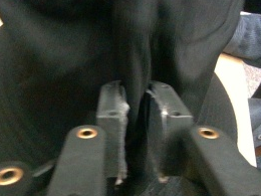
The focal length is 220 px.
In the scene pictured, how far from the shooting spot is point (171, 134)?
0.081m

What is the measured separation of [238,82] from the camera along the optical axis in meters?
0.481

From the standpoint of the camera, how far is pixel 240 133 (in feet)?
1.358

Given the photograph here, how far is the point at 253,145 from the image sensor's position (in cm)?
42.7

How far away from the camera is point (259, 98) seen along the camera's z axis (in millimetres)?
656

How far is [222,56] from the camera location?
515mm

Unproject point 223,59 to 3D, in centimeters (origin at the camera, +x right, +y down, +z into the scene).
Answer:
(21.0, -8.7, 51.0)

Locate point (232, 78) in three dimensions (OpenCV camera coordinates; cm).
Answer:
(21.8, -4.4, 48.4)

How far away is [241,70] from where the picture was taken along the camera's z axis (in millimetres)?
499

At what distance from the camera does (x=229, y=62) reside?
0.507 m

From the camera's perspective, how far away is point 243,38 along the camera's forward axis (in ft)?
1.566
